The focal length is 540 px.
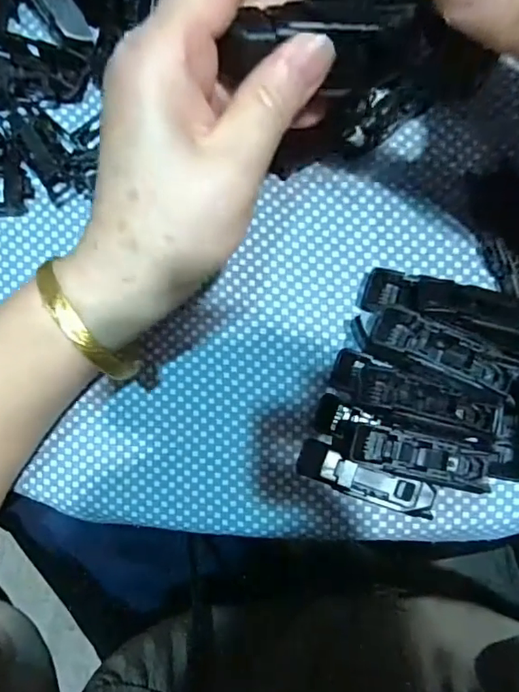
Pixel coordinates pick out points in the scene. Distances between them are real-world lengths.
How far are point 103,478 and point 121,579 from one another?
0.13m

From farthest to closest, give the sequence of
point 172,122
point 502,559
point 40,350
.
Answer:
point 502,559 → point 40,350 → point 172,122

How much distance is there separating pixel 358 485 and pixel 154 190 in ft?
0.50

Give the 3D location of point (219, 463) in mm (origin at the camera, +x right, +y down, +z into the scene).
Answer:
(-21, 61, 266)

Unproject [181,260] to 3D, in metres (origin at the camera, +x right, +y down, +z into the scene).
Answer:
(-0.026, -0.026, 0.188)

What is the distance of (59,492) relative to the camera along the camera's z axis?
269 mm

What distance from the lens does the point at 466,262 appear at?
0.28m

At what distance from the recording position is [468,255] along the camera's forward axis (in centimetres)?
27.6

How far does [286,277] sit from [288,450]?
8.6 cm

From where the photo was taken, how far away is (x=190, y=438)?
0.27 m

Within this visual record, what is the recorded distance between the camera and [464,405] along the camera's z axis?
9.82 inches

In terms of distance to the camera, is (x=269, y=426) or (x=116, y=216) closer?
(x=116, y=216)

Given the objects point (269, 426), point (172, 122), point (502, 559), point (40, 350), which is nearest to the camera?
point (172, 122)

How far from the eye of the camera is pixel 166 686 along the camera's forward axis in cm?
22.0

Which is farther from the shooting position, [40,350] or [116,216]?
[40,350]

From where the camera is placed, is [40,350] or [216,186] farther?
[40,350]

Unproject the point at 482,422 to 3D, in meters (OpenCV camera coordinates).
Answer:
(0.101, 0.037, 0.246)

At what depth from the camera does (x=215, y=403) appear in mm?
270

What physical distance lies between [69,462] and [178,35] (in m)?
0.19

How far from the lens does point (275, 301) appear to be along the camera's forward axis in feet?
0.91

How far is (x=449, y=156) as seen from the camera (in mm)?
286

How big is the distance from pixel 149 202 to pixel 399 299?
0.453 ft

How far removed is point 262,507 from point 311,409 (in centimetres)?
5.5
